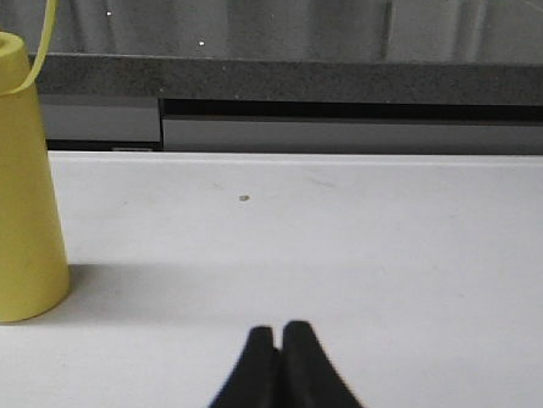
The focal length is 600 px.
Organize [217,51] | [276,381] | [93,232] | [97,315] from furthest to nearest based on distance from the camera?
[217,51], [93,232], [97,315], [276,381]

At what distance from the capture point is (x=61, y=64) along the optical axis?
54.2 cm

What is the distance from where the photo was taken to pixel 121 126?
1.941 ft

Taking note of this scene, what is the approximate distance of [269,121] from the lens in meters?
0.590

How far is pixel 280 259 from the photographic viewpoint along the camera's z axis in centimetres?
43.9

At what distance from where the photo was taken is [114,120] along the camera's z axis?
587 millimetres

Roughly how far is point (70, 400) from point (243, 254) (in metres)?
0.163

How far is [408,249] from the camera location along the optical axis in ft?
1.486

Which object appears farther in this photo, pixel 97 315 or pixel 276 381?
pixel 97 315

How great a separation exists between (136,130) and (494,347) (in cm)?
38.8

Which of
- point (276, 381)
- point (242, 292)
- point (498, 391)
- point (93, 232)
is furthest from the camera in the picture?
point (93, 232)

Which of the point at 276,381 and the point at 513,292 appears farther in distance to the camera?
the point at 513,292

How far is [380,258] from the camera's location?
0.443m

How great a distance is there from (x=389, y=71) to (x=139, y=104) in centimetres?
23.8

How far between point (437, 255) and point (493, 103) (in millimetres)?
196

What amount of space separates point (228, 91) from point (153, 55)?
74mm

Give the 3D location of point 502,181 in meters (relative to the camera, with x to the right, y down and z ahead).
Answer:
(0.213, -0.021, 0.555)

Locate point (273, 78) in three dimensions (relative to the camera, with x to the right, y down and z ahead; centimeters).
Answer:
(0.2, -11.5, 55.1)

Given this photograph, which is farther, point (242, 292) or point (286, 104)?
point (286, 104)

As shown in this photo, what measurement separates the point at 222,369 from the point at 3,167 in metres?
0.162

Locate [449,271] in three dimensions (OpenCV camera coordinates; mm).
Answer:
(127, 48, 429)

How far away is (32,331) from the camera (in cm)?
36.5

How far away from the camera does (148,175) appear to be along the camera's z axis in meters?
0.549
